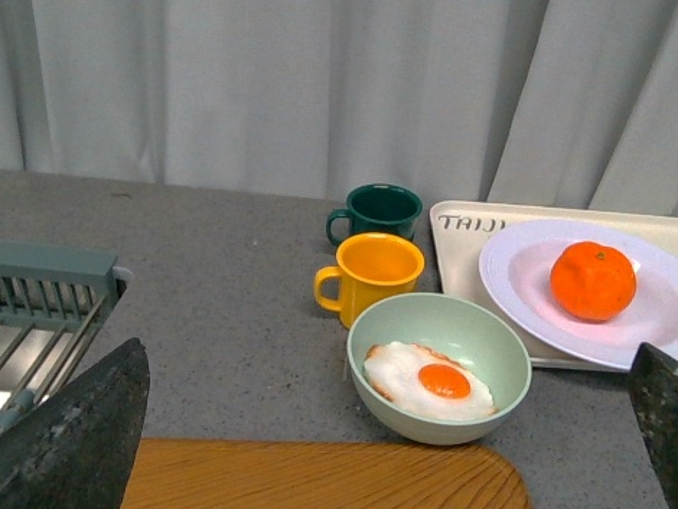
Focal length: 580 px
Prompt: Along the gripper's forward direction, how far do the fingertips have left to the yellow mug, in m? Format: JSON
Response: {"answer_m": 0.377}

